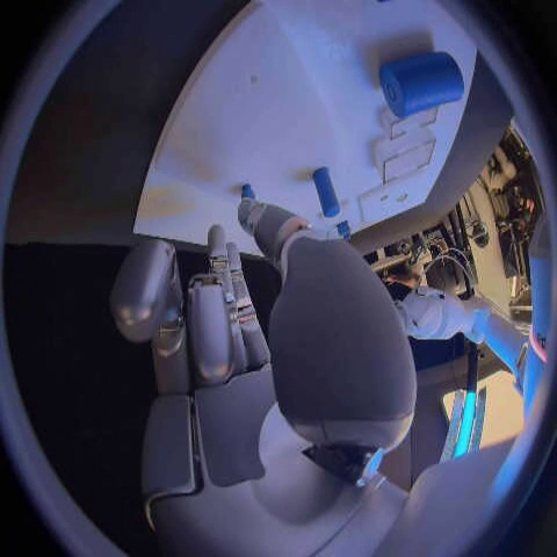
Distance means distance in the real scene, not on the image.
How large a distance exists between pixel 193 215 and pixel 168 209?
3.1 cm

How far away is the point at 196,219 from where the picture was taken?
0.180 metres

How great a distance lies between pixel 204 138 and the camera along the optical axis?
0.094 meters

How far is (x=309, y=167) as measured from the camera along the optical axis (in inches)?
5.79

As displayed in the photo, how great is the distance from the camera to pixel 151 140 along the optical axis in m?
0.078

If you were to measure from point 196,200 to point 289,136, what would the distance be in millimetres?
108

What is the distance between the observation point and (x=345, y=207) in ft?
0.736

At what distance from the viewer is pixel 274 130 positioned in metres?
0.104

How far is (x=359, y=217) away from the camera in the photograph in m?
0.264

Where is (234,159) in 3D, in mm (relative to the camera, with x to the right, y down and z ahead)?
(-35, -83, 120)

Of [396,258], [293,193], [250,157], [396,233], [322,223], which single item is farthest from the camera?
[396,258]

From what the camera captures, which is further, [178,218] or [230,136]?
[178,218]

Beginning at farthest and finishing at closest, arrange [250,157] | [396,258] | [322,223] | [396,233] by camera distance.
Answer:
[396,258], [396,233], [322,223], [250,157]

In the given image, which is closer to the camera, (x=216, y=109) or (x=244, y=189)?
(x=216, y=109)

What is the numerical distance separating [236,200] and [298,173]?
0.241 feet

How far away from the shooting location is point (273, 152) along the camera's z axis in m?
0.123

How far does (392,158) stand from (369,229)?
0.272m

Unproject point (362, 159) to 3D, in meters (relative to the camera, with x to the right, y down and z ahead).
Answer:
(0.099, -0.106, 0.140)

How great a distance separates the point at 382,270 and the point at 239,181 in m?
1.683

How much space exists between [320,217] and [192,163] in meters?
0.200

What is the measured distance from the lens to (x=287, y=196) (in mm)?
184

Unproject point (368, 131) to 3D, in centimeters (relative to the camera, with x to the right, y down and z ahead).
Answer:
(8.9, -11.1, 10.8)

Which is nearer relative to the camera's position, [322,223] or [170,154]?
[170,154]
